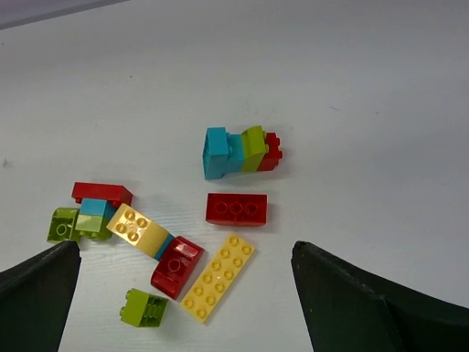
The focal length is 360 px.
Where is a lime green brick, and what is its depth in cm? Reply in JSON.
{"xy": [144, 309], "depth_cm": 33.0}
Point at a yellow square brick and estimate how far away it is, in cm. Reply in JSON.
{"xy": [211, 284], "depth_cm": 37.1}
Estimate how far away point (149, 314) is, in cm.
34.4
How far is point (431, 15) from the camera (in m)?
0.422
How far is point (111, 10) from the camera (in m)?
0.549
